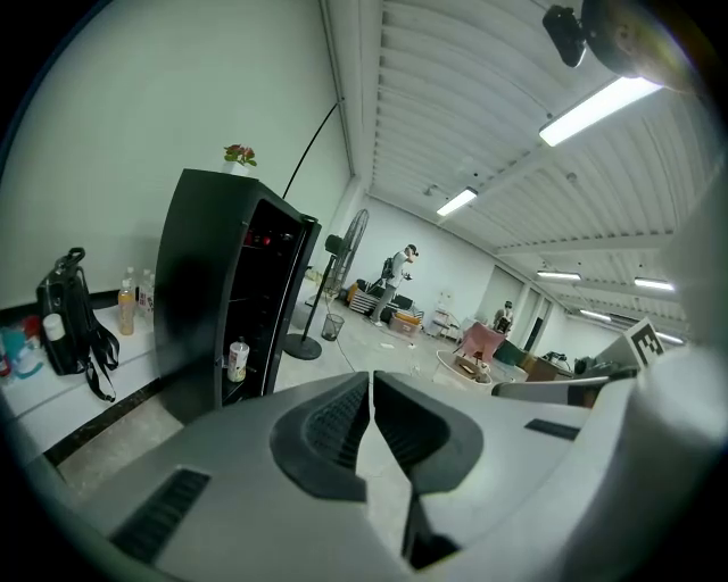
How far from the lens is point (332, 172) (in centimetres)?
214.0

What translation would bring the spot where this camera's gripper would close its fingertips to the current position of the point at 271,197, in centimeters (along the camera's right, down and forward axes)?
(-26.5, -30.4, 28.4)

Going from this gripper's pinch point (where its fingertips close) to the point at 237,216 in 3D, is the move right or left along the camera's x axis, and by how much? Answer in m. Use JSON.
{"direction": "left", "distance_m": 0.314}

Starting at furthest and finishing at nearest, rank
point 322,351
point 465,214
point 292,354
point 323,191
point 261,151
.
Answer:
point 465,214 > point 323,191 > point 322,351 > point 292,354 > point 261,151

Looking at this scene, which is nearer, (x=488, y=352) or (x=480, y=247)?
(x=488, y=352)

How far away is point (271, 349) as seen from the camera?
74.7cm

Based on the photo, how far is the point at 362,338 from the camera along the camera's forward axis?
242.2 cm

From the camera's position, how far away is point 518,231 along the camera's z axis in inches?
107.41

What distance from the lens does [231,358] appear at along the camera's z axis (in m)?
0.59

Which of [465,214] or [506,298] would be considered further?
[506,298]

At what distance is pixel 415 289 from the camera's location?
4.20m

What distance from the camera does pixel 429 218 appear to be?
393.5cm

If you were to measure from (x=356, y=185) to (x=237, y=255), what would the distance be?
3335 mm

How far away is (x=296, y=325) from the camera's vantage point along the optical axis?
1.98m

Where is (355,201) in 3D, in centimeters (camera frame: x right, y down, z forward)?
(-24.0, -186.5, 337.5)

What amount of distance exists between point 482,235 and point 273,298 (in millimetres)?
4705

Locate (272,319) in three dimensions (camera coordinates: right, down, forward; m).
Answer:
(-0.425, 0.135, 0.712)

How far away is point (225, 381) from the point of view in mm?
587

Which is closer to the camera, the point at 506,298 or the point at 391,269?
the point at 391,269

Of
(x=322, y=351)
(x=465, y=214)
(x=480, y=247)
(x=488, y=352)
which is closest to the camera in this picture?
(x=322, y=351)

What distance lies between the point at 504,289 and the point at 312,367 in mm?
5398

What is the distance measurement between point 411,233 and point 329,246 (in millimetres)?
3175

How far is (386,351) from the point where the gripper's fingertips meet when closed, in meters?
2.33

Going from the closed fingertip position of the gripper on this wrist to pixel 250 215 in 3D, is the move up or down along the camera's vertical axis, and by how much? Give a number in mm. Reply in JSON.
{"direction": "up", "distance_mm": 235}

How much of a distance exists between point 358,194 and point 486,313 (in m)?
4.58

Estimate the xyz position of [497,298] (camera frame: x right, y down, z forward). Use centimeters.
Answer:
(378.9, 23.9, 428.5)

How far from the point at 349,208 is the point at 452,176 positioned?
195.1cm
